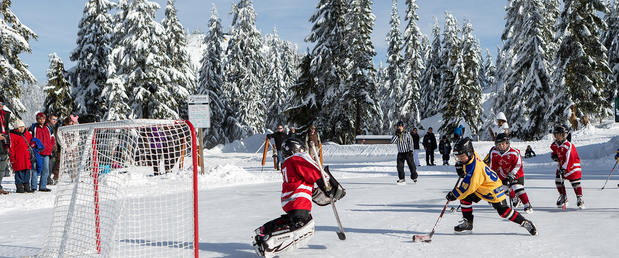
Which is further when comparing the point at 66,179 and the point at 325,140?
the point at 325,140

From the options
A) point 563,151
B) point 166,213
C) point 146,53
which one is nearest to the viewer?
point 166,213

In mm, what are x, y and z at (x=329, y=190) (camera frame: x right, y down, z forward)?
(201, 628, 4395)

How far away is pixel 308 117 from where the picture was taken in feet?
90.7

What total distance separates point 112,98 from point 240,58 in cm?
1599

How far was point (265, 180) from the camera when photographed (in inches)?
530

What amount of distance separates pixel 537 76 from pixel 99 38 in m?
26.5

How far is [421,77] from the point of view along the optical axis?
1786 inches

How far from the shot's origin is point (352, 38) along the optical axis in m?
26.8

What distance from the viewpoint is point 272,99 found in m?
46.8

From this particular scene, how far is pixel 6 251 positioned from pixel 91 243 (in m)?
1.28

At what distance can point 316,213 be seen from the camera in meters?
7.05

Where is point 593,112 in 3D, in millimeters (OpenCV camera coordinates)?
(17058, -975, 25846)

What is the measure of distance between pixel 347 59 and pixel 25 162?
1996 centimetres

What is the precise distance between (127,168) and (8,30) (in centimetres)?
1351

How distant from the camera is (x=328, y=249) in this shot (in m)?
4.74

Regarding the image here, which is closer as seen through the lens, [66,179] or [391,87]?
[66,179]

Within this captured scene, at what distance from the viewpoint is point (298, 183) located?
14.5ft

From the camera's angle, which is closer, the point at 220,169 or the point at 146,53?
the point at 220,169

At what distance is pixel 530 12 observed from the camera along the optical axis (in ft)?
84.5

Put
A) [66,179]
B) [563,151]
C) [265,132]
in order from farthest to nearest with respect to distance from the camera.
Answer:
[265,132]
[563,151]
[66,179]

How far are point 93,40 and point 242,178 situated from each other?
58.7ft

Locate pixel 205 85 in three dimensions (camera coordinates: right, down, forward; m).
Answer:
(-8.86, -3.70, 36.09)
